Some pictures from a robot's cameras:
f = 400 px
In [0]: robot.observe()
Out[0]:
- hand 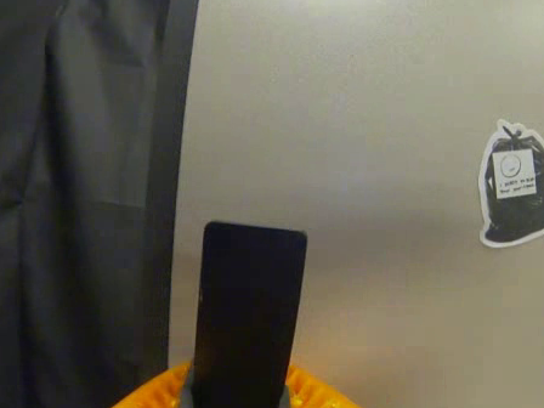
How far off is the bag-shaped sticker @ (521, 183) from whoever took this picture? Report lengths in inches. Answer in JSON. {"value_in": 5}
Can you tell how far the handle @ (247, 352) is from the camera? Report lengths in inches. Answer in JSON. {"value_in": 4}
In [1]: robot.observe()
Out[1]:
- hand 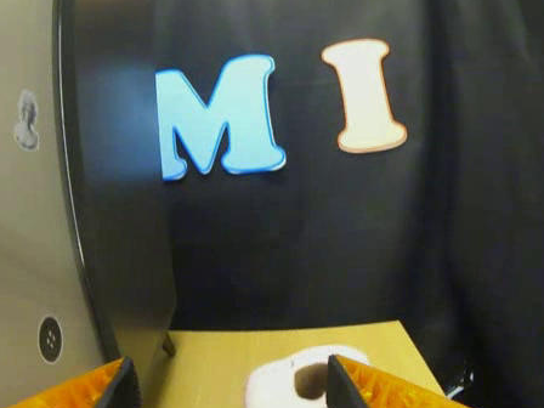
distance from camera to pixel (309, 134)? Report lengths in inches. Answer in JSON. {"value_in": 34}
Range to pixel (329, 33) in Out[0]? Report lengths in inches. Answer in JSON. {"value_in": 6}
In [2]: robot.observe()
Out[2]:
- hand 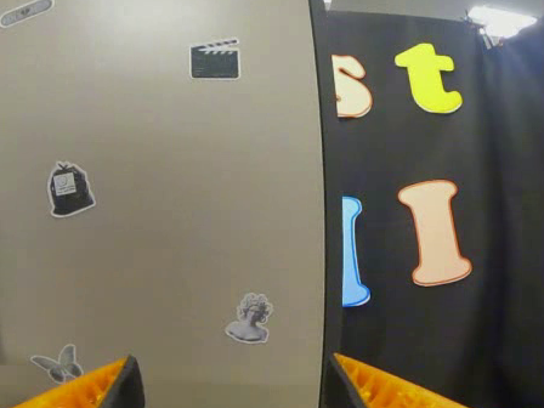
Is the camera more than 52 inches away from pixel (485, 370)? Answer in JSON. {"value": false}
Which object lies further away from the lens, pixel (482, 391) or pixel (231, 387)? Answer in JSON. {"value": "pixel (482, 391)"}
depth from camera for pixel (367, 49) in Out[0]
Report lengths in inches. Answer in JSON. {"value_in": 6}
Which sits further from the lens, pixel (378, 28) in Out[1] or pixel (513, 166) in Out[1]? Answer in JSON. {"value": "pixel (378, 28) in Out[1]"}
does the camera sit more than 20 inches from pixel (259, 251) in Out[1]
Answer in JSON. {"value": true}
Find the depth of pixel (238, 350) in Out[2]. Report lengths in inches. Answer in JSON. {"value_in": 12}
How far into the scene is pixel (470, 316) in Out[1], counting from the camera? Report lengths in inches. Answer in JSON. {"value_in": 32}
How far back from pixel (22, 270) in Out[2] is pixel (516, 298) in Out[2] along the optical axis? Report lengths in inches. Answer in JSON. {"value_in": 23}
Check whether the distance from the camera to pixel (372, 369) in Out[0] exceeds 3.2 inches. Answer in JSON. {"value": true}
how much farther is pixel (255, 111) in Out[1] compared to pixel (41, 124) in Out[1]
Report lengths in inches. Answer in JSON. {"value_in": 23}
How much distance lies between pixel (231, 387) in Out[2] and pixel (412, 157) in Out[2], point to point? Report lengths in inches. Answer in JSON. {"value_in": 36}
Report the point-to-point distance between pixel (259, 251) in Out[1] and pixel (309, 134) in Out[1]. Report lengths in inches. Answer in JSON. {"value_in": 13}
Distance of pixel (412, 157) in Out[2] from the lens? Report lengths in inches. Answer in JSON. {"value_in": 41}
